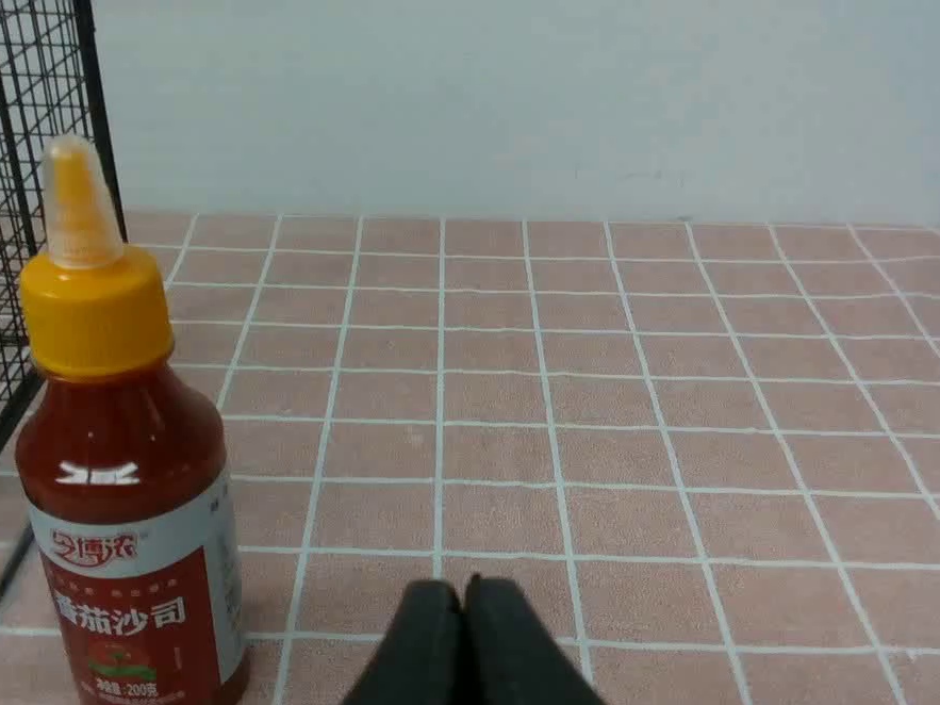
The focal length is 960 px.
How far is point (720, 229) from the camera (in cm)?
58.9
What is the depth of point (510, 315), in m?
0.499
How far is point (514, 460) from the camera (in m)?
0.399
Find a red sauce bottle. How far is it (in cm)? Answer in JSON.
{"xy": [120, 454], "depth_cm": 22.4}
